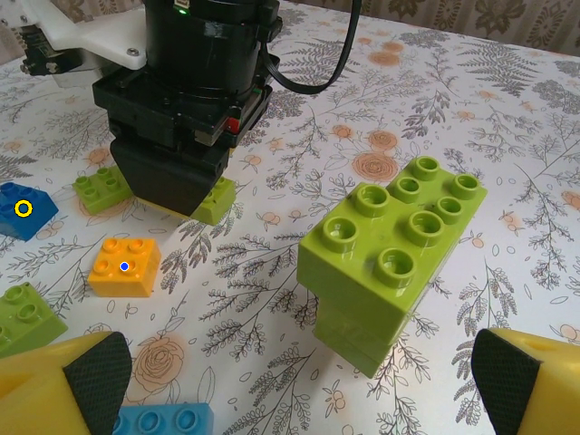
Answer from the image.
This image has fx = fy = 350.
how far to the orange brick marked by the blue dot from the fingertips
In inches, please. 6 inches.
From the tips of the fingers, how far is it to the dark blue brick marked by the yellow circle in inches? 9 inches.
